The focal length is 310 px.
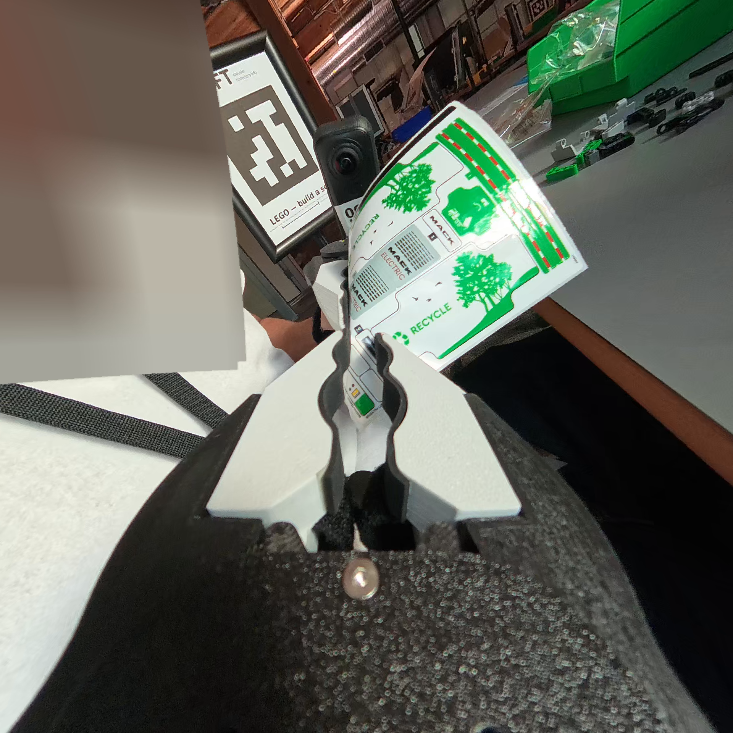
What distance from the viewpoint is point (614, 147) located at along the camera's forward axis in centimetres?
29.4

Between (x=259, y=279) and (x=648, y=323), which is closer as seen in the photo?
(x=648, y=323)

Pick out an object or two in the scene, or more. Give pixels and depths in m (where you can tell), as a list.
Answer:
- clear plastic bag [571, 59]
- framed sign [270, 150]: 0.562 m
- grey table [634, 257]: 0.184 m
- green bin [654, 47]: 0.351 m

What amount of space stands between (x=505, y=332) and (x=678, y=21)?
0.48m

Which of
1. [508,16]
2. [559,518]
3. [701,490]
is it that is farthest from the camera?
[508,16]

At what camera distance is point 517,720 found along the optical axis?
37mm

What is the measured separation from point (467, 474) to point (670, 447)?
28.3 cm

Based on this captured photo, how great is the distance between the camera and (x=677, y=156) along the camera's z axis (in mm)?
234

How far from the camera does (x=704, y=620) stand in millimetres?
167

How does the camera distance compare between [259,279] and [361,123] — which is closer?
[361,123]

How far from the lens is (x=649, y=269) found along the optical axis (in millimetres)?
171

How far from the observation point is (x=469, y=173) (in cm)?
13.4

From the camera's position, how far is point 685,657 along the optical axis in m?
0.16

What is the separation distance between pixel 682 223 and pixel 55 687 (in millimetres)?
298

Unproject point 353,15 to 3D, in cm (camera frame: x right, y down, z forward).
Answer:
(-20.7, -551.4, 482.5)

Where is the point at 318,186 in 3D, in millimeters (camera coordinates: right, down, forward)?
(-97, -363, 621)

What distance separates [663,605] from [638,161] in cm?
32.8

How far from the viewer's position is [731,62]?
0.30 m
